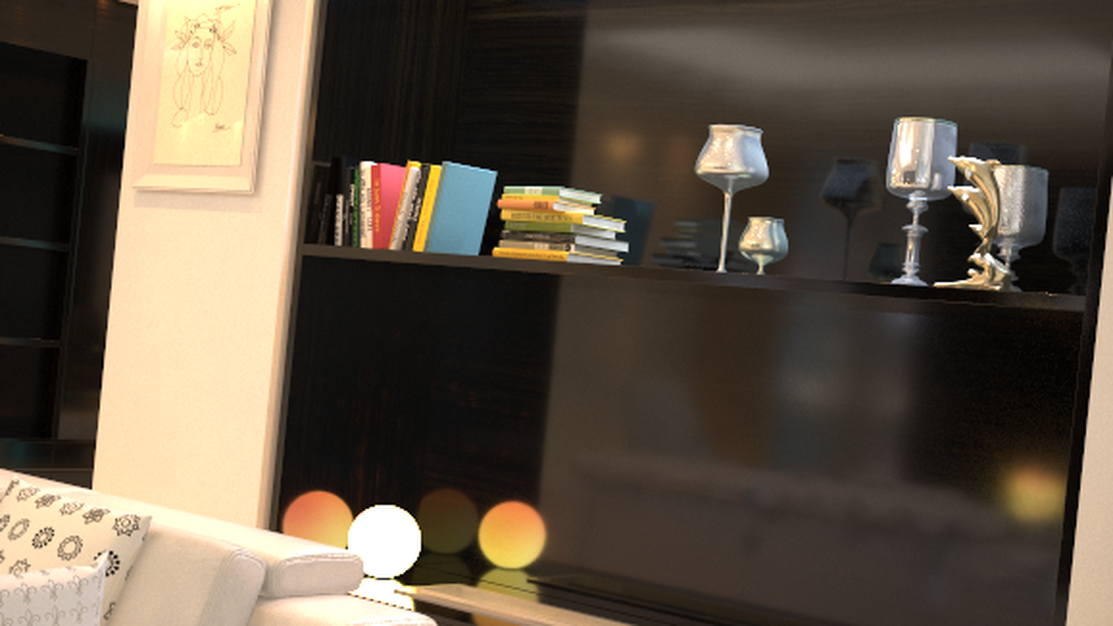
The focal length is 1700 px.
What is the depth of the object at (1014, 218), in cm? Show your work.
Endpoints: (1018, 164), (1011, 286)
Real size ≈ 28.1 cm
Size in the image = √((1018 − 1011)² + (286 − 164)²) = 122 px
Distance = focal length × real size / size in the image = 1700 × 28.1 / 122 = 391.6 cm
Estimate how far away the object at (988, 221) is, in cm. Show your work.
Endpoints: (982, 158), (974, 288)
Real size ≈ 28.5 cm
Size in the image = √((982 − 974)² + (288 − 158)²) = 130 px
Distance = focal length × real size / size in the image = 1700 × 28.5 / 130 = 372.7 cm
